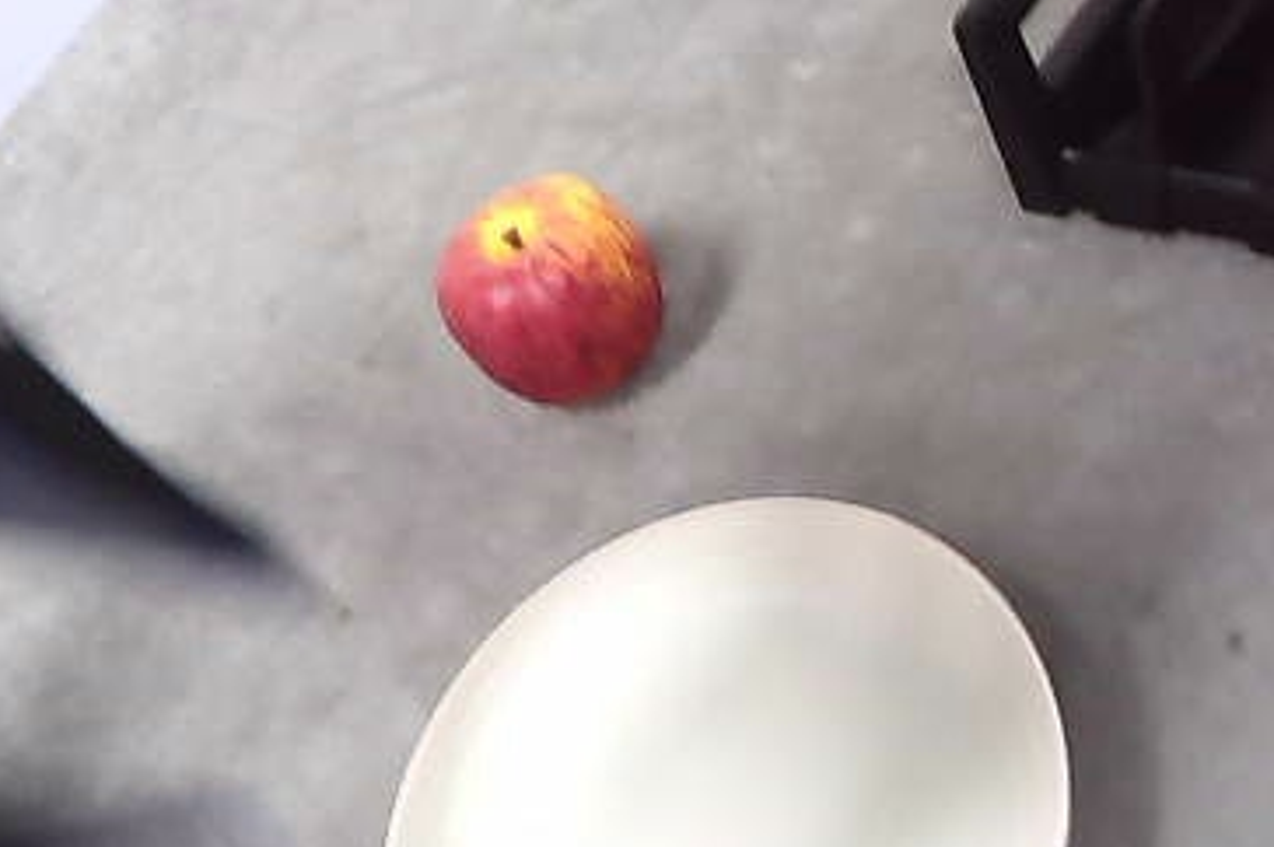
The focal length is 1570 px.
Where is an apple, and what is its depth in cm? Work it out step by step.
Location: (547, 281)
Endpoints: (476, 212), (635, 371)
Span in pixels = sqrt((635 - 476)^2 + (371 - 212)^2) = 225 px
Actual span: about 7.6 cm
Distance = focal length * actual span / span in pixels = 1570 * 7.6 / 225 = 53.0 cm
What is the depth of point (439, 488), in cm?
57.7
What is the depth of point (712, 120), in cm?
60.6
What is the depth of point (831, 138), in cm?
56.9
